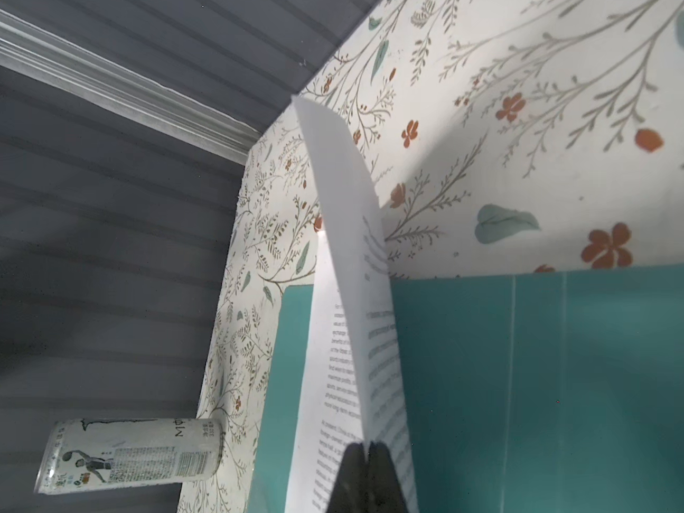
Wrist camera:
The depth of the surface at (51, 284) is 0.478 meters.
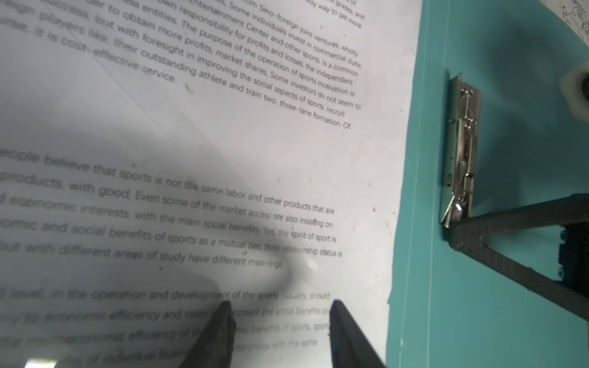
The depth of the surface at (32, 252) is 0.071 meters.
